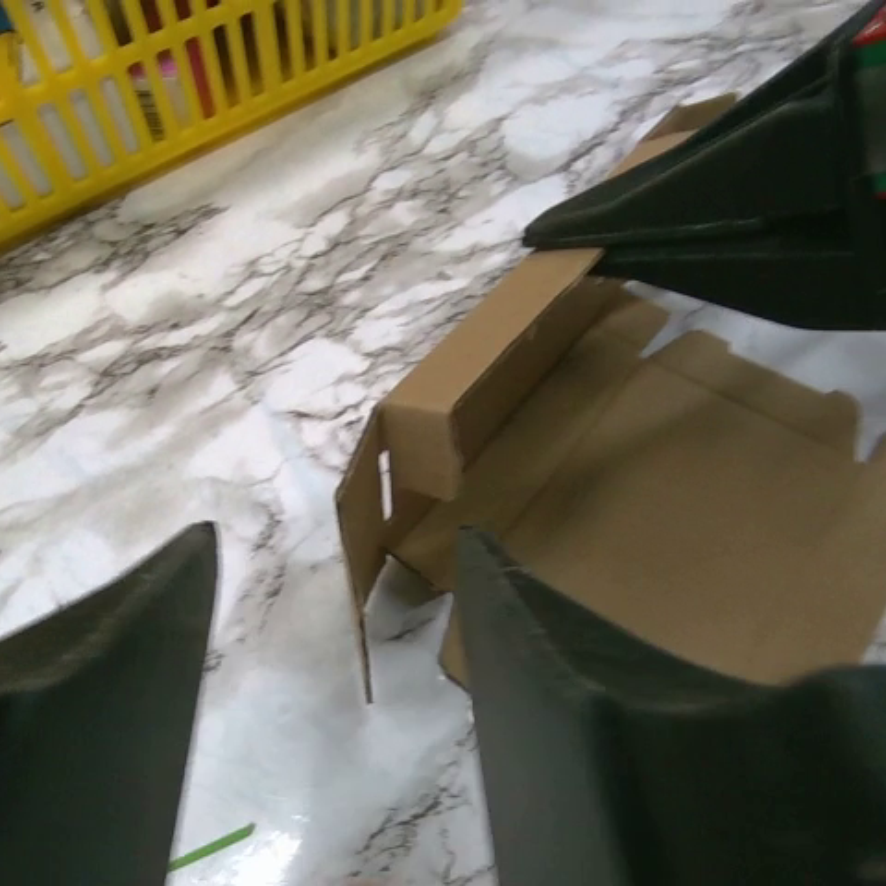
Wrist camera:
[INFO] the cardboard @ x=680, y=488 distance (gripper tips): 15.1cm.
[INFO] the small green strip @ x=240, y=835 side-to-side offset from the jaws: 2.9cm left.
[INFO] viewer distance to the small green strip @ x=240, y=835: 20.3cm.
